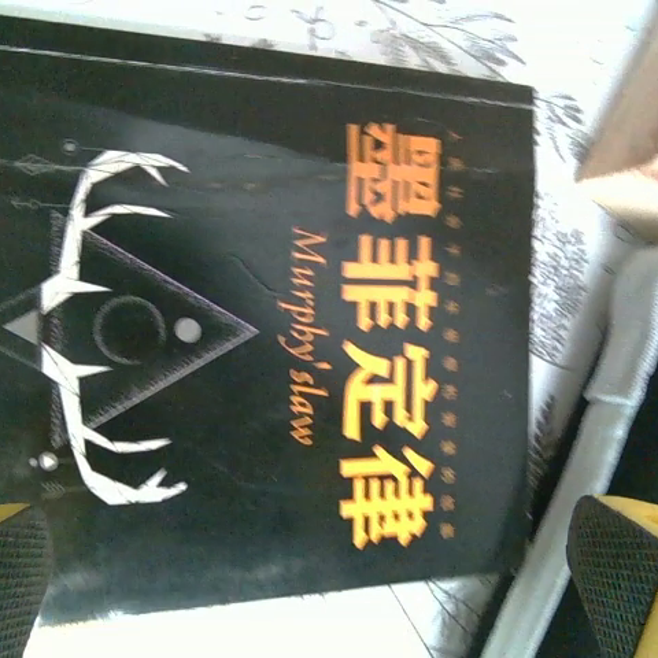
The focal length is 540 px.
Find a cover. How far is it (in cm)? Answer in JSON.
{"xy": [191, 295], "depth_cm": 13.6}
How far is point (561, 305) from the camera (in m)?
0.18
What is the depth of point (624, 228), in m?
0.19
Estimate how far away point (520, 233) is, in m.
0.16
